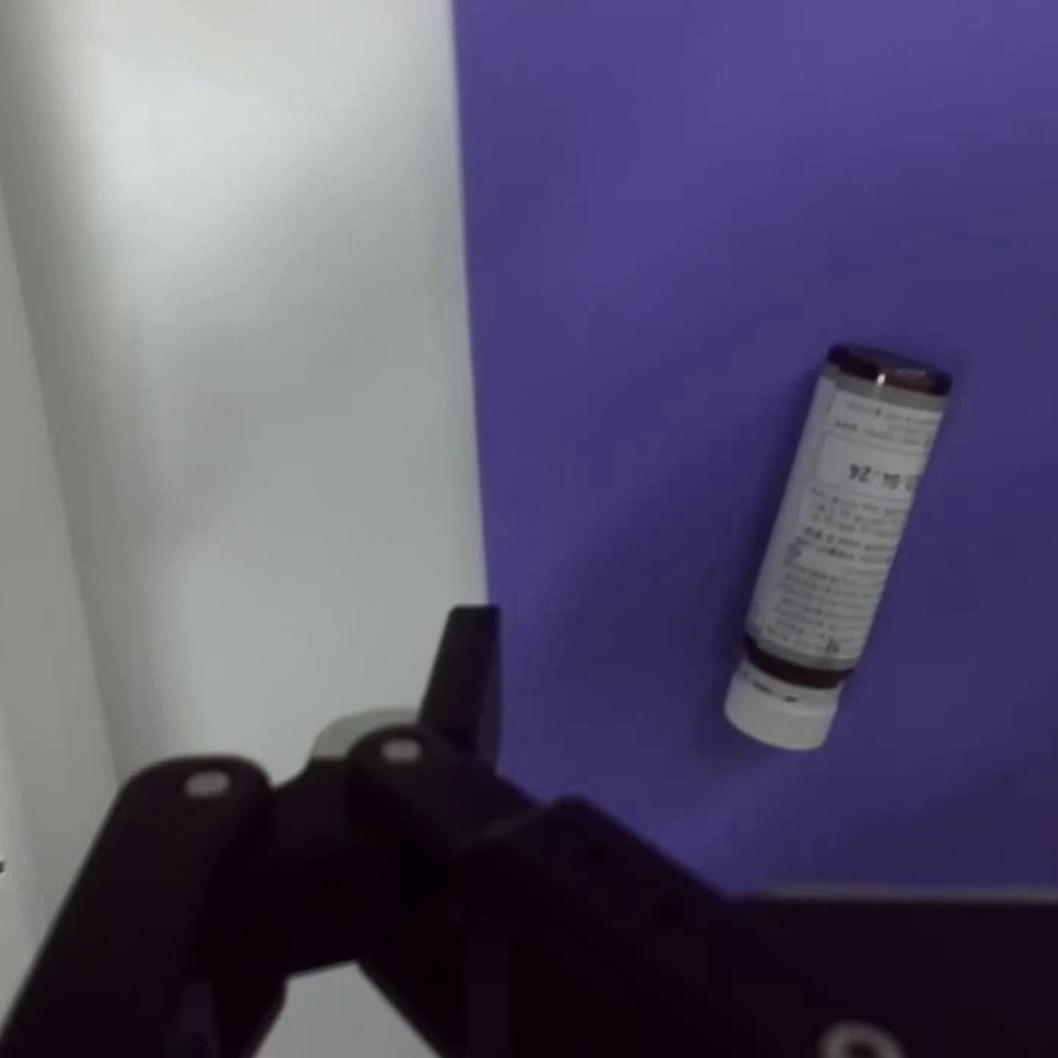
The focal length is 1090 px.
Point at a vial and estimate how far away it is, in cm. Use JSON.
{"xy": [876, 414], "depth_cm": 20.9}
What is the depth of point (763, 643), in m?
0.23
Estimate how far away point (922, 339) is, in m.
0.22
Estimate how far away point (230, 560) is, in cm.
22.9
